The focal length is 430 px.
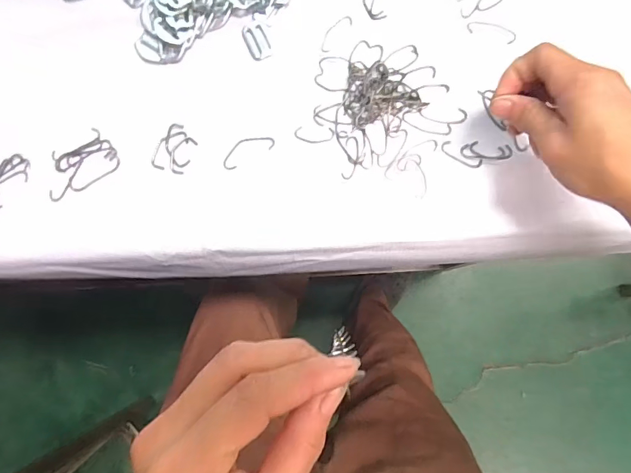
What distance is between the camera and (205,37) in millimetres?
370

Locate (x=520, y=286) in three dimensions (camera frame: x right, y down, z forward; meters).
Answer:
(0.491, 0.121, 1.041)

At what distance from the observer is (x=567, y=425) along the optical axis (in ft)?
3.290

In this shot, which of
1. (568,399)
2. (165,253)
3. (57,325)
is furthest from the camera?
(57,325)

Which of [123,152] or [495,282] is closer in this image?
[123,152]

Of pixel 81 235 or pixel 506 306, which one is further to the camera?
pixel 506 306

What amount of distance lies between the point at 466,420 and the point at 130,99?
994 mm

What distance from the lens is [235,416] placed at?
15.8 cm

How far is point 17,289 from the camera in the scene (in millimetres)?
1112

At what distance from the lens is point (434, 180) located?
1.125 feet

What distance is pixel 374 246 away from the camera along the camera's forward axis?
343 mm

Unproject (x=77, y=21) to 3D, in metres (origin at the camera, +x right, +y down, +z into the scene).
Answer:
(-0.207, -0.187, 0.378)

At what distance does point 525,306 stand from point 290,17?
36.86 inches

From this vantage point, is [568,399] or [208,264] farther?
[568,399]

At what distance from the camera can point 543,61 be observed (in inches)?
10.40

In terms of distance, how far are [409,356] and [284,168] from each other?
533 mm

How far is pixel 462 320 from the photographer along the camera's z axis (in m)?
1.068

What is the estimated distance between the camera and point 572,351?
108.4 centimetres

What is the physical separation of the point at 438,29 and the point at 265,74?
14.8 centimetres

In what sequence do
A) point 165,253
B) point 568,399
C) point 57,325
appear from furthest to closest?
point 57,325, point 568,399, point 165,253

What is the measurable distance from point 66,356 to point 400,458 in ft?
3.491

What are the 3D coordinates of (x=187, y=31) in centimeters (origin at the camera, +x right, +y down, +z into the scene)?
(-10.7, -17.2, 36.6)

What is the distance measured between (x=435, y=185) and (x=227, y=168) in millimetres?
167
